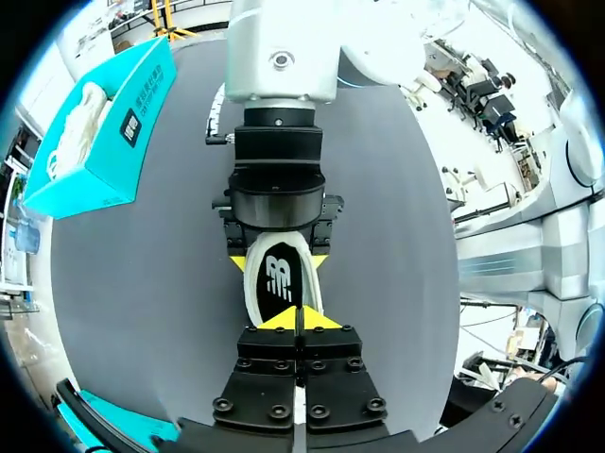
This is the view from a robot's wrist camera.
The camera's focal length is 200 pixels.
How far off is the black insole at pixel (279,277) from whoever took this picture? 24.2 centimeters
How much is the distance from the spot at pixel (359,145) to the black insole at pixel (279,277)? 29.5 centimeters
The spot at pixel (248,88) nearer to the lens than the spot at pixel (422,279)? yes
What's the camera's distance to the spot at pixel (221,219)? 28.0 centimeters
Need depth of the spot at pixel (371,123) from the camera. 38.4 centimeters
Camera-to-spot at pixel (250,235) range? 21.9 centimeters
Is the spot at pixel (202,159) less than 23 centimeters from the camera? no
